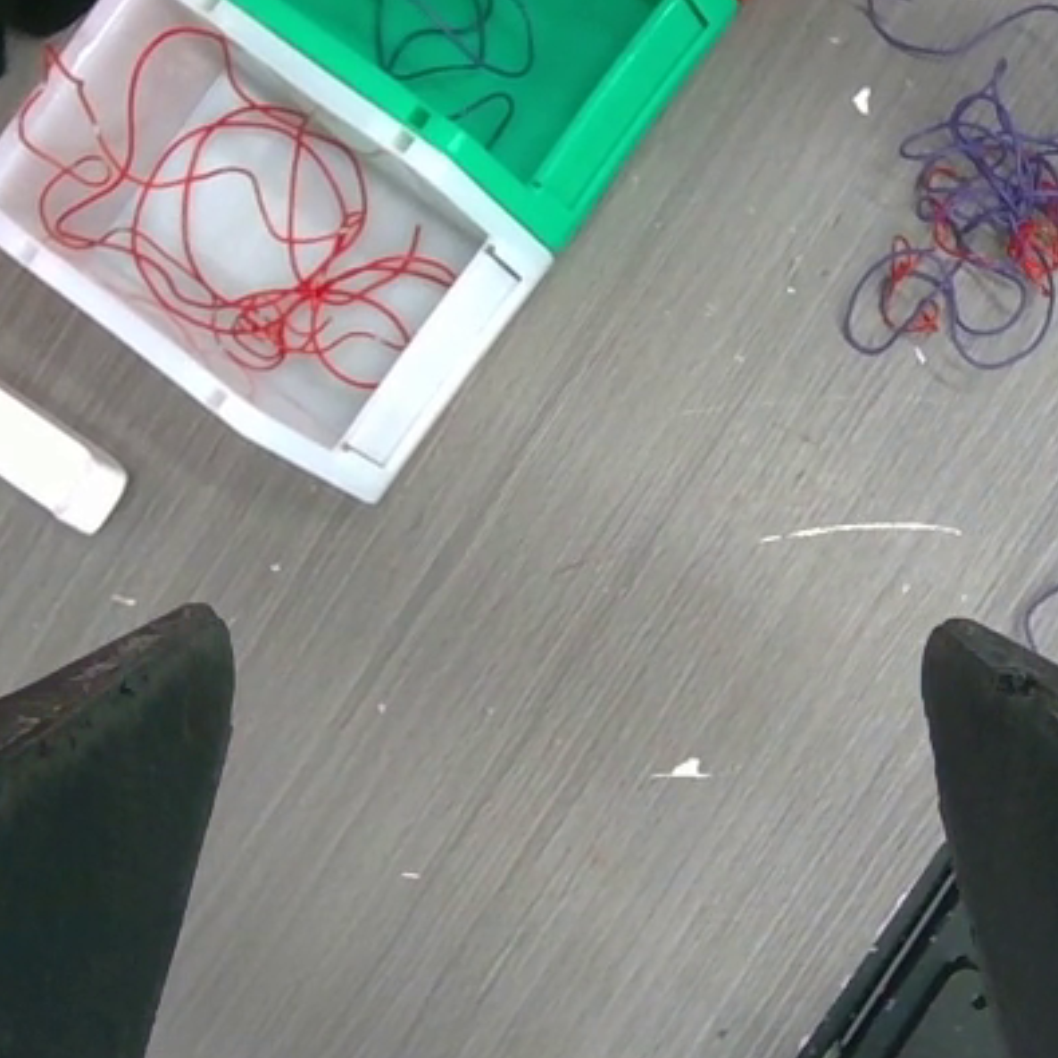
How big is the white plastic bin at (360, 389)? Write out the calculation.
True span ≈ 18.4 cm
Opposite edges: (47, 78), (462, 382)
Apparent span = √((462 - 47)² + (382 - 78)²) = 514 px
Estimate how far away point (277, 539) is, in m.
0.484
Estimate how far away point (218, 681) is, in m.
0.143
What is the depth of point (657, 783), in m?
0.469
